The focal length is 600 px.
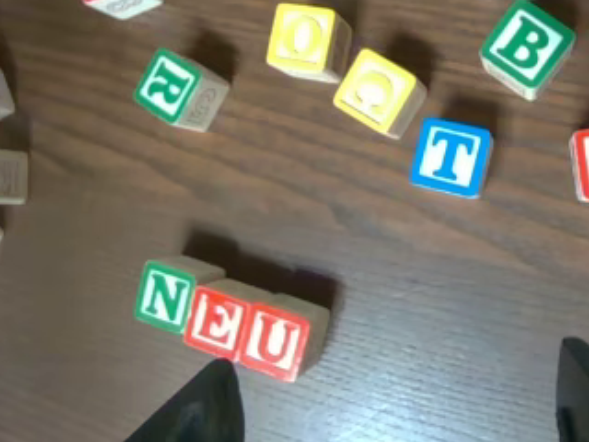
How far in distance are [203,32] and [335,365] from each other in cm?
19.1

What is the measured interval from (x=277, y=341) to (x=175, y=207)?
0.101 meters

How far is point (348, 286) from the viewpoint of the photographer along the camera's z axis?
301 mm

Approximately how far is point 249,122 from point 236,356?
119mm

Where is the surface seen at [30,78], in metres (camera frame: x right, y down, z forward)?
(-0.155, -0.085, 0.374)

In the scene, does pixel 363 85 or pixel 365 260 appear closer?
pixel 363 85

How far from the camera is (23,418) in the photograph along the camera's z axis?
381 mm

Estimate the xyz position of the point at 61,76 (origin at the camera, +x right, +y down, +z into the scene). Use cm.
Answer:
(-13.4, -8.5, 36.5)

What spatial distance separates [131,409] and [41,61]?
8.18 inches

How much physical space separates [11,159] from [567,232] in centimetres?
30.6

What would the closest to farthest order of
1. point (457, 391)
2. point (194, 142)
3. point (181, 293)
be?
1. point (457, 391)
2. point (181, 293)
3. point (194, 142)

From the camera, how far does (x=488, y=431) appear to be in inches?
10.91

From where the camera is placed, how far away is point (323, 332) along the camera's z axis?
0.982 feet

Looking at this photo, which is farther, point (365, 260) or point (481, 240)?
point (365, 260)

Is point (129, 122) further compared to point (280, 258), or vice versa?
point (129, 122)

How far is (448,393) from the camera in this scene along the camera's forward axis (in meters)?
0.284

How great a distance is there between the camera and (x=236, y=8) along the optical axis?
0.322m

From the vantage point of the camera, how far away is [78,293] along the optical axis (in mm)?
364

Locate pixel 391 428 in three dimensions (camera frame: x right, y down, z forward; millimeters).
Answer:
(48, 101, 295)

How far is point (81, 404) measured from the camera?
1.195 ft

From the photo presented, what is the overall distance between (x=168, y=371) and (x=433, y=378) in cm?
14.5

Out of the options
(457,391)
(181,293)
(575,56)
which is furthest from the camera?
(181,293)

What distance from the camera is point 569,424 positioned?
0.087m
